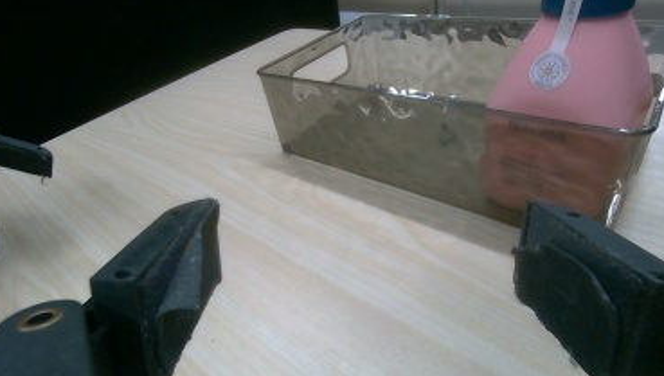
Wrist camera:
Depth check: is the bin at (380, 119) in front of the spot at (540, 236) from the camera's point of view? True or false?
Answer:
False
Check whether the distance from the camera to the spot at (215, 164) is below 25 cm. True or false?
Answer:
False
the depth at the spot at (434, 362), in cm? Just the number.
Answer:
18
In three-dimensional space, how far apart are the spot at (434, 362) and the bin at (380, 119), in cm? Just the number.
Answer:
15
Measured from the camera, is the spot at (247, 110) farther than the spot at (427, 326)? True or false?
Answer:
True
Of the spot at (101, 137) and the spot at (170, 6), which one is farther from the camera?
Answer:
spot at (170, 6)
